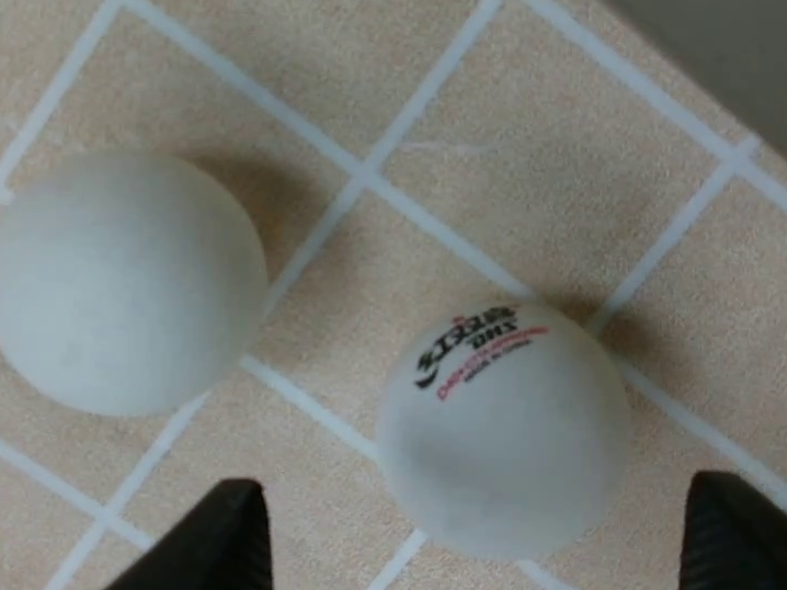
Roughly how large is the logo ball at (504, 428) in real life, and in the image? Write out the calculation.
Physical span ≈ 3.8 cm
Opposite edges: (484, 559), (524, 303)
Apparent span = √((524 − 484)² + (559 − 303)²) = 259 px
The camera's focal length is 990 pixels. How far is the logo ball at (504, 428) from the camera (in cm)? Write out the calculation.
Depth = focal length × physical span / apparent span = 990 × 3.8 / 259 = 14.5 cm
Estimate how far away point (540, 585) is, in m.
0.184
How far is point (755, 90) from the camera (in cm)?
7.4
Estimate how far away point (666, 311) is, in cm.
17.1
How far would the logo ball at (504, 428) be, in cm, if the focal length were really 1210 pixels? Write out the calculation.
Depth = focal length × physical span / apparent span = 1210 × 3.8 / 259 = 17.8 cm
